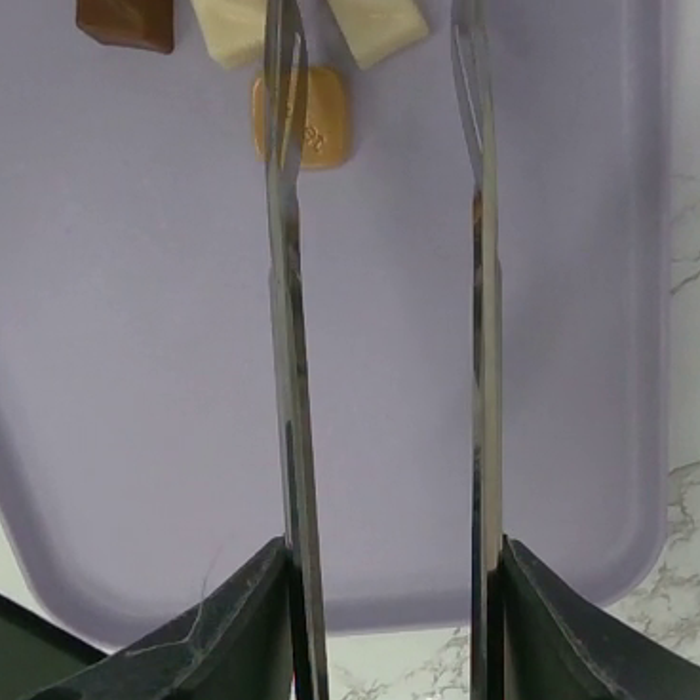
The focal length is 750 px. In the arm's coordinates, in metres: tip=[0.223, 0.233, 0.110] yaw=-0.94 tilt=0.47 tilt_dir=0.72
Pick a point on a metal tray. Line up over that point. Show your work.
Metal tray: pixel (61, 183)
Spot straight below the gripper: (410, 401)
Gap right in the picture ≈ -0.101 m
Gap up in the picture ≈ 0.067 m
Picture right, in the arm's axes = (cos(yaw), sin(yaw)) = (cos(-0.94), sin(-0.94)) = (0.590, -0.808)
Picture up, in the arm's axes = (-sin(yaw), cos(yaw)) = (0.808, 0.590)
Move = gap right × picture right + gap up × picture up = -0.101 × (0.590, -0.808) + 0.067 × (0.808, 0.590) = (-0.005, 0.121) m
Goal = tip + move = (0.223, 0.233) + (-0.005, 0.121) = (0.218, 0.354) m
Distance to move = √((-0.005)² + 0.121²) = 0.121 m
Already lined up (within 0.02 m)? 0.121 ≥ 0.02, so no
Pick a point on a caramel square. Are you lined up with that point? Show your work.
Caramel square: pixel (328, 122)
Spot straight below the gripper: (410, 401)
Gap right in the picture ≈ -0.021 m
Gap up in the picture ≈ 0.082 m
Picture right, in the arm's axes = (cos(yaw), sin(yaw)) = (cos(-0.94), sin(-0.94)) = (0.590, -0.808)
Picture up, in the arm's axes = (-sin(yaw), cos(yaw)) = (0.808, 0.590)
Move = gap right × picture right + gap up × picture up = -0.021 × (0.590, -0.808) + 0.082 × (0.808, 0.590) = (0.054, 0.065) m
Goal = tip + move = (0.223, 0.233) + (0.054, 0.065) = (0.277, 0.298) m
Distance to move = √(0.054² + 0.065²) = 0.085 m
Lined up (within 0.02 m)? 0.085 ≥ 0.02, so no
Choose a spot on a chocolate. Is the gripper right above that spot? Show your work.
Chocolate: pixel (134, 21)
Spot straight below the gripper: (410, 401)
Gap right in the picture ≈ -0.068 m
Gap up in the picture ≈ 0.105 m
Picture right, in the arm's axes = (cos(yaw), sin(yaw)) = (cos(-0.94), sin(-0.94)) = (0.590, -0.808)
Picture up, in the arm's axes = (-sin(yaw), cos(yaw)) = (0.808, 0.590)
Move = gap right × picture right + gap up × picture up = -0.068 × (0.590, -0.808) + 0.105 × (0.808, 0.590) = (0.045, 0.117) m
Goal = tip + move = (0.223, 0.233) + (0.045, 0.117) = (0.268, 0.350) m
Distance to move = √(0.045² + 0.117²) = 0.125 m
Lined up (within 0.02 m)? 0.125 ≥ 0.02, so no
